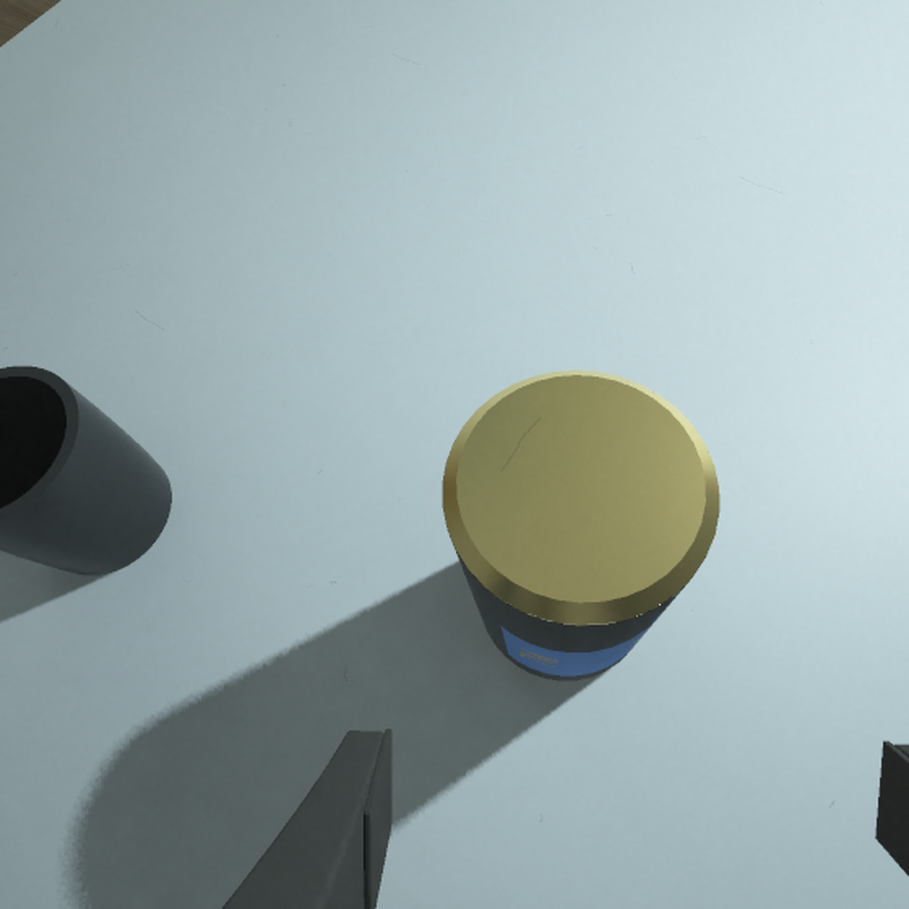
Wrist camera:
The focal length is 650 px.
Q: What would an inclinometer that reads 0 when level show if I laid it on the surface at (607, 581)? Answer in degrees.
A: about 0°
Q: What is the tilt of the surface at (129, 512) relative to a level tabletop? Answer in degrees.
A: about 87°
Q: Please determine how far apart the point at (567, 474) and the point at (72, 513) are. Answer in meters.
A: about 0.191 meters
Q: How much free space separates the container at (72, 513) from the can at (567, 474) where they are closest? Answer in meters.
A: about 0.144 meters
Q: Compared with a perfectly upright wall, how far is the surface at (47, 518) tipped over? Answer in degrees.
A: about 0°
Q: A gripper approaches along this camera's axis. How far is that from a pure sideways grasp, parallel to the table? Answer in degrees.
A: about 64°
